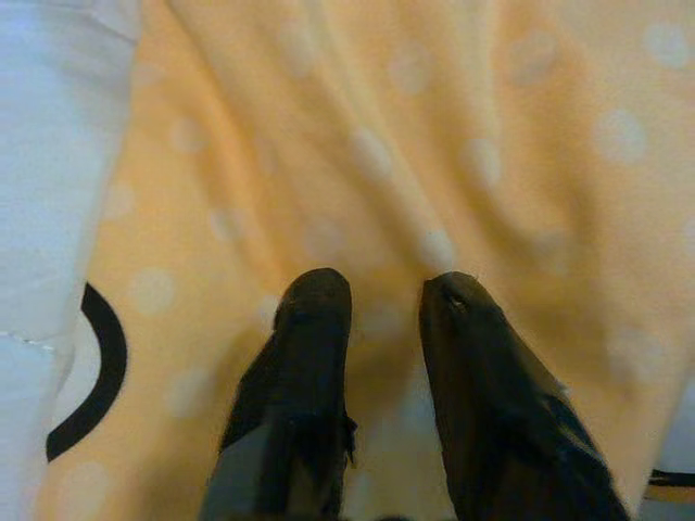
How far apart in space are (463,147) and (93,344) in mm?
96

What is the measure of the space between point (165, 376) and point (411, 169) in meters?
0.074

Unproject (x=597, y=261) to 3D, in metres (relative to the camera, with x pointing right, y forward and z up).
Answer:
(0.052, 0.094, 0.000)

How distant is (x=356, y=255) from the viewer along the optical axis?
0.105 metres

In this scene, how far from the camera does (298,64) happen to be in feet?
0.326

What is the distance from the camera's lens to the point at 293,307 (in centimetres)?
8.2

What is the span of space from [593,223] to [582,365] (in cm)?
3.1

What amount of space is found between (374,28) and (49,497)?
0.124m

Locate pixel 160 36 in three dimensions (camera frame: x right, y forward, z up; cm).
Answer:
(-4.9, 11.2, 5.8)

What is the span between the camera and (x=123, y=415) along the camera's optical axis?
0.099 m

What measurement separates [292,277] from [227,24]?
61 millimetres

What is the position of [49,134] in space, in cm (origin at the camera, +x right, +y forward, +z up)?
(-7.9, 11.5, 3.3)

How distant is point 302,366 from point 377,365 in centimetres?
3.9

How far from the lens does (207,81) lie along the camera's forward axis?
10.8cm

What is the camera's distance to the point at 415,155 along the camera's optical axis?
0.335 ft

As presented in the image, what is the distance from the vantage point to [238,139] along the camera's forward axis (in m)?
0.107

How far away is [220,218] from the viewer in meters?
0.108

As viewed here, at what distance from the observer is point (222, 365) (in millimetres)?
103
